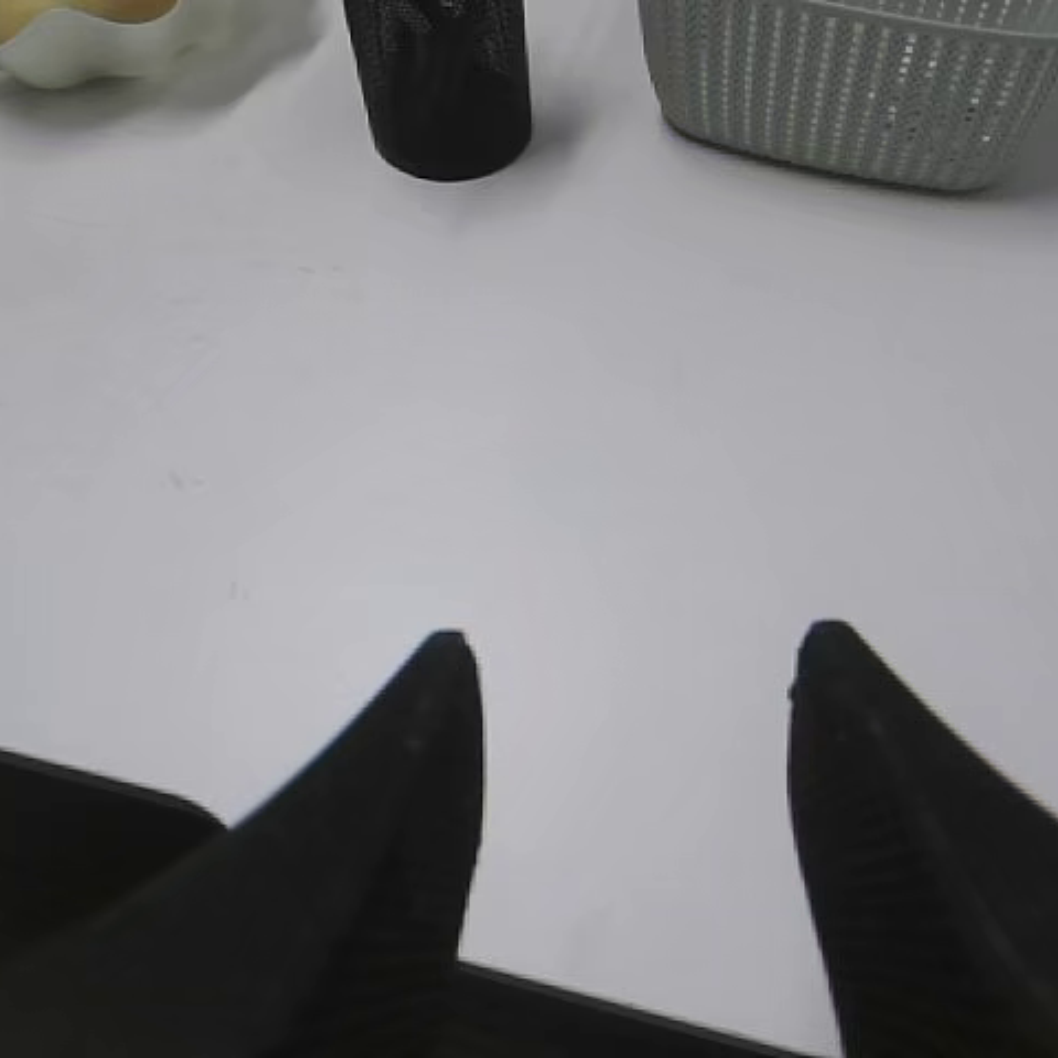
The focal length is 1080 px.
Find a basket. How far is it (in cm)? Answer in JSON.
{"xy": [922, 93], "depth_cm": 44.7}
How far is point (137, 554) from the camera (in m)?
0.37
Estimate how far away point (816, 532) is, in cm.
38.5
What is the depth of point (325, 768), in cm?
8.8
